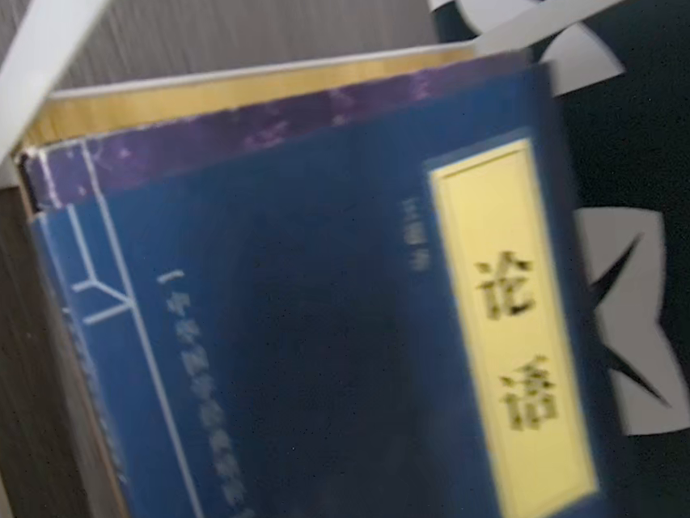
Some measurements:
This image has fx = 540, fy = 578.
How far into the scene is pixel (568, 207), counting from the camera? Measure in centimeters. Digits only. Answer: 16.4
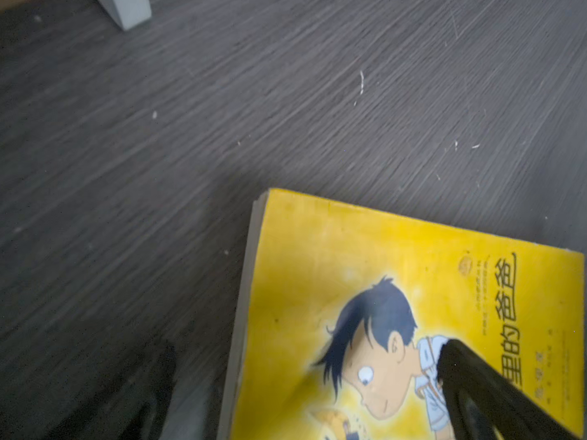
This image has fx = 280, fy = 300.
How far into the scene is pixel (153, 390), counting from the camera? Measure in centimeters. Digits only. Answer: 9.2
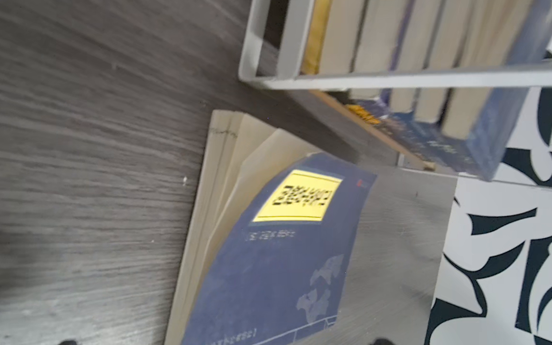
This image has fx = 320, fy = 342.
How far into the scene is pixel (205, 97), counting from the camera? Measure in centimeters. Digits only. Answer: 14.8
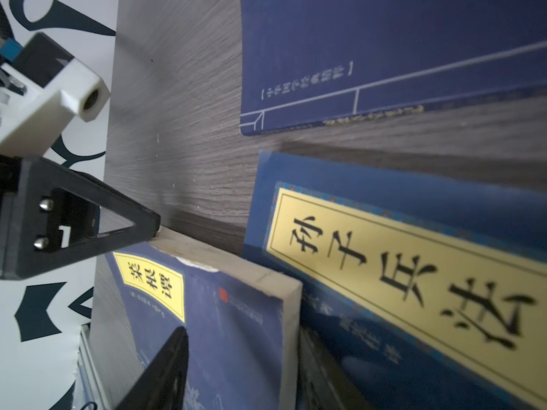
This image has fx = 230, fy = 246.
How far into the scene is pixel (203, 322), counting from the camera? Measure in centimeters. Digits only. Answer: 12.1
